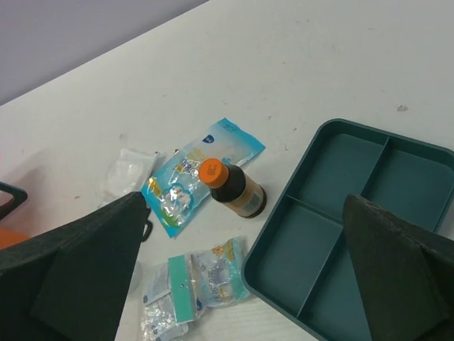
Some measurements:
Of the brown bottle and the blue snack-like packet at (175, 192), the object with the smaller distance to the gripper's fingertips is the brown bottle.
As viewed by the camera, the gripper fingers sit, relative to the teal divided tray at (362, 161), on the left.
